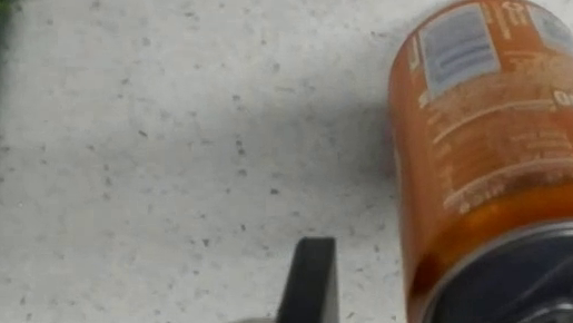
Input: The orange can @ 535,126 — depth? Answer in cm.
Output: 16.2 centimetres
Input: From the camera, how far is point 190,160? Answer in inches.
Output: 10.0 inches
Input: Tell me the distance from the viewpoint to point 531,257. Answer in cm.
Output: 14.3 centimetres
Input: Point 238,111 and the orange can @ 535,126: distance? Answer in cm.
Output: 10.4 centimetres
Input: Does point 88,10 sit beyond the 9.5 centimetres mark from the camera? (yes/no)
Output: yes
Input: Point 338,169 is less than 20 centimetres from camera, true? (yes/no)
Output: no
